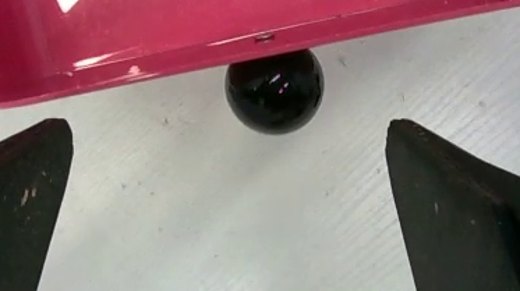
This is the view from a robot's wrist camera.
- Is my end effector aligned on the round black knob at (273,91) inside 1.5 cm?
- No.
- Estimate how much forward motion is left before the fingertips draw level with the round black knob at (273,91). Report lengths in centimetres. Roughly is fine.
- 3 cm.
